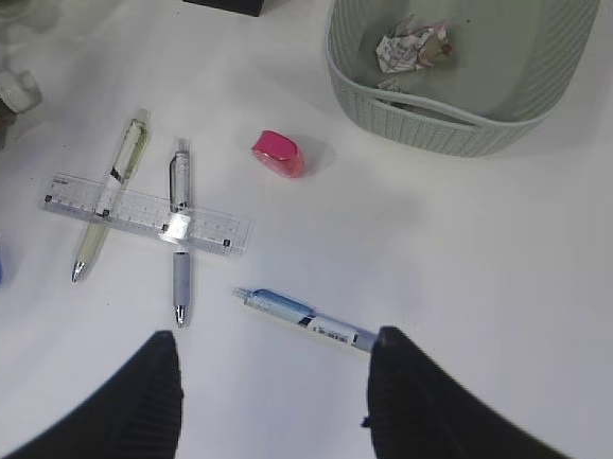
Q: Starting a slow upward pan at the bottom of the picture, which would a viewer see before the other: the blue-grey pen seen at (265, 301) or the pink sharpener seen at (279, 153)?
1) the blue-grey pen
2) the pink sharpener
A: 1
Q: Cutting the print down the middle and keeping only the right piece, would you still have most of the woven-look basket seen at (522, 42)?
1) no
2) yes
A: 2
